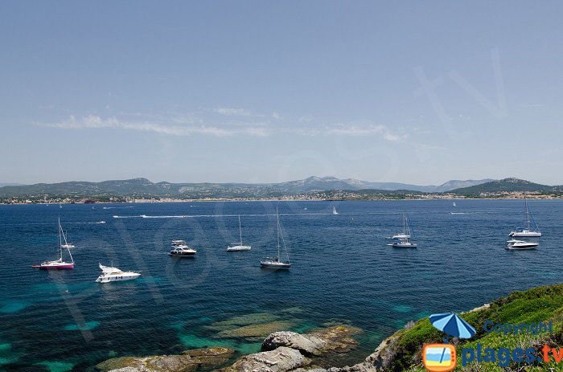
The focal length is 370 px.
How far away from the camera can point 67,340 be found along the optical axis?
3994cm

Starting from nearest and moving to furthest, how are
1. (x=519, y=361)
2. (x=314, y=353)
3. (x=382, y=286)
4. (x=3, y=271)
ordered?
(x=519, y=361)
(x=314, y=353)
(x=382, y=286)
(x=3, y=271)

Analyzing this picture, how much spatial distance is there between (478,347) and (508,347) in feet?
6.55

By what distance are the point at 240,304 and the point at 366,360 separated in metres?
24.6

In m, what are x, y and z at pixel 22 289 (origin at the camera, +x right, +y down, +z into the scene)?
(-43.19, 17.27, 61.22)

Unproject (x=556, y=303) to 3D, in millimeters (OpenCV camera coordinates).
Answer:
(19550, 8358, 26172)

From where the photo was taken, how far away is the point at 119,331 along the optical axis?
42594 mm

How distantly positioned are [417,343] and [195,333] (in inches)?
972

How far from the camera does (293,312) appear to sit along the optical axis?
48.5 metres

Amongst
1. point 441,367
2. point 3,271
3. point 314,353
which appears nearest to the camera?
point 441,367

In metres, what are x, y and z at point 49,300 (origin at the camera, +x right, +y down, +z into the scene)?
(-35.12, 17.29, 55.66)

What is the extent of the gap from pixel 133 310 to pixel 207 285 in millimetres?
15366

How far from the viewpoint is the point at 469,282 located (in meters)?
62.1

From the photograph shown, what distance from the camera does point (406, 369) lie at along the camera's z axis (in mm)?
26109

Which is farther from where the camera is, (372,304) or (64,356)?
(372,304)

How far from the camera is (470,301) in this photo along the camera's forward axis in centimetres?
5153

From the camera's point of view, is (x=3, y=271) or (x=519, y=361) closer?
(x=519, y=361)

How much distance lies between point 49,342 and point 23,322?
30.5ft

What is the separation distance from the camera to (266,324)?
4397cm

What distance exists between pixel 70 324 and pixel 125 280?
23.1 metres

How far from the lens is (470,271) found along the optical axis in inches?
2785

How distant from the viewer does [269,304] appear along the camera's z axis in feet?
172

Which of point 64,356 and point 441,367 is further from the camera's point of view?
point 64,356
